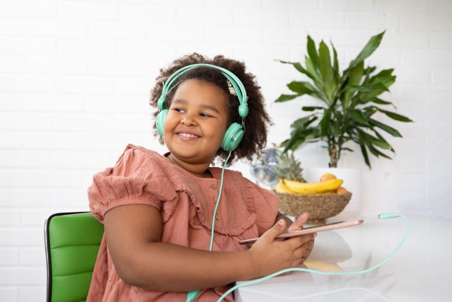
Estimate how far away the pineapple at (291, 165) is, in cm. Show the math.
Endpoints: (291, 151), (291, 180)
True size ≈ 15.2 cm
Size in pixels = 180 - 151 = 29 px
Focal length ≈ 400 px
Depth = focal length · true size / size in pixels = 400 · 15.2 / 29 = 209.7 cm
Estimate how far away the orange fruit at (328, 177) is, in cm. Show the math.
Endpoints: (319, 181), (336, 177)
True size ≈ 8.5 cm
Size in pixels = √((336 - 319)² + (181 - 177)²) = 17 px
Depth = focal length · true size / size in pixels = 400 · 8.5 / 17 = 200.0 cm
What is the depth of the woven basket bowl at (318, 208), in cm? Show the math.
Endpoints: (276, 194), (351, 193)
True size ≈ 34.9 cm
Size in pixels = √((351 - 276)² + (194 - 193)²) = 75 px
Depth = focal length · true size / size in pixels = 400 · 34.9 / 75 = 186.1 cm
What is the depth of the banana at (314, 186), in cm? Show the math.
Endpoints: (277, 186), (341, 186)
True size ≈ 30.0 cm
Size in pixels = 341 - 277 = 64 px
Depth = focal length · true size / size in pixels = 400 · 30.0 / 64 = 187.5 cm
